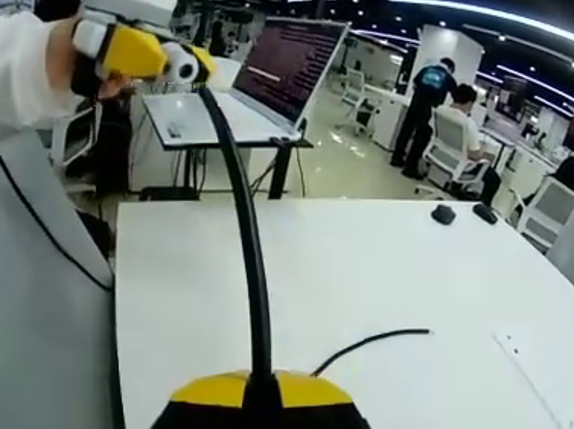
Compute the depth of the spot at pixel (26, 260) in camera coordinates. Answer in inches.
9.0 inches
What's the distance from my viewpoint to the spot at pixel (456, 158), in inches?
97.3 inches
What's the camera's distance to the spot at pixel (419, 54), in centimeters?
499.5 centimeters
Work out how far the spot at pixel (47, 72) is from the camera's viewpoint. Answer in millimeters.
214 millimeters
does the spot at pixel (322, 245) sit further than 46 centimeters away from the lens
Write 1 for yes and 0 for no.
1
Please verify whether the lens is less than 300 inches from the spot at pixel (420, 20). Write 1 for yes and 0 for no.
1
